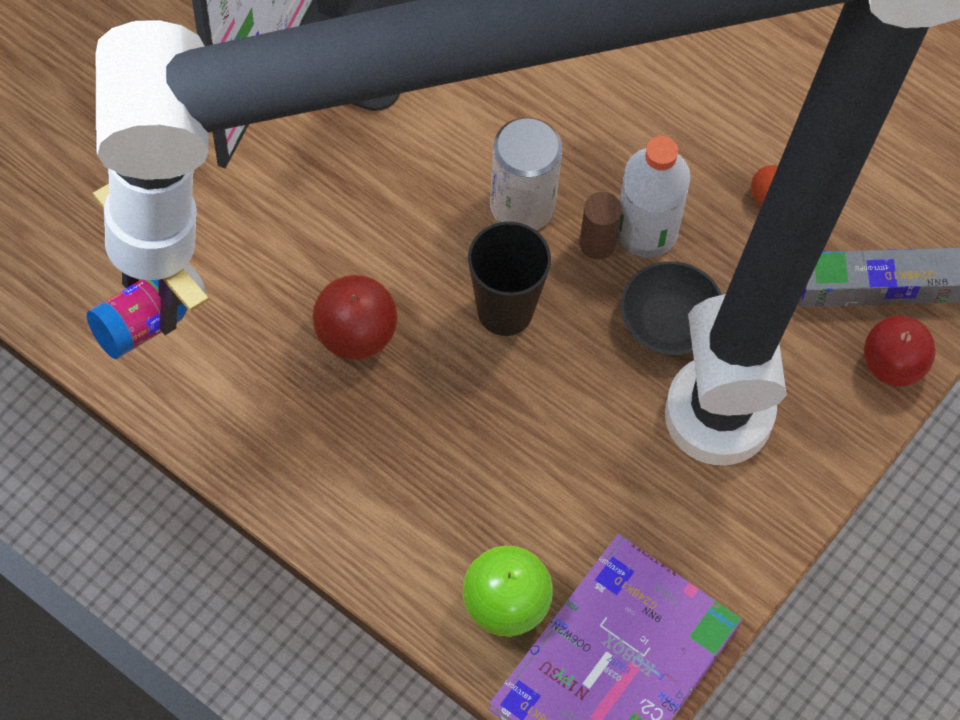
depth from camera for the bottle @ x=653, y=198
Answer in metres. Format: JSON
Answer:
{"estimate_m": 2.21}
Pick the farther one: point x=692, y=639 or point x=456, y=716. Format: JSON
Answer:
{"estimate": "point x=456, y=716"}
Estimate the camera's range to the cup @ x=509, y=270. Answer in metres. Format: JSON
Answer:
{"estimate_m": 2.27}
